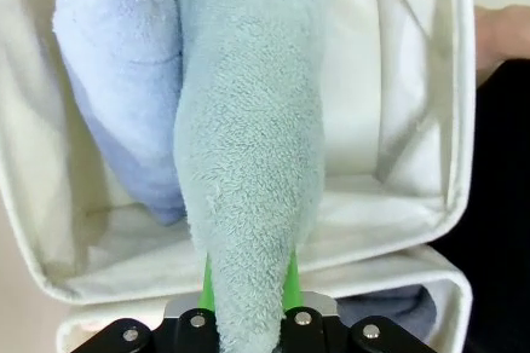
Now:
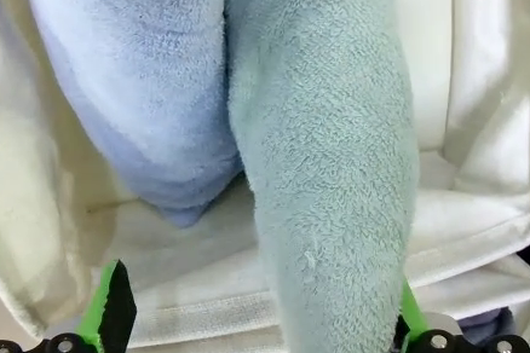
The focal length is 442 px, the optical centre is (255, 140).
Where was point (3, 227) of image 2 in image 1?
[30, 196]
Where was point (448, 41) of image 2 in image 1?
[379, 85]
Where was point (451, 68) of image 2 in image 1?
[382, 106]
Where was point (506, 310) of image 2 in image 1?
[422, 287]
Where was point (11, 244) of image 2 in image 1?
[35, 210]
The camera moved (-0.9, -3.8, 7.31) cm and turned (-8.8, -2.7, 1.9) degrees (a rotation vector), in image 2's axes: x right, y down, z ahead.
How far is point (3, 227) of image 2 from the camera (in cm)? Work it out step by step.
In image 1: (30, 196)
Lens distortion: too large to triangulate
Estimated depth: about 16.8 cm
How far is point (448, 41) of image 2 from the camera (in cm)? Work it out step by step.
In image 1: (379, 85)
Lens distortion: too large to triangulate
Estimated depth: about 26.2 cm
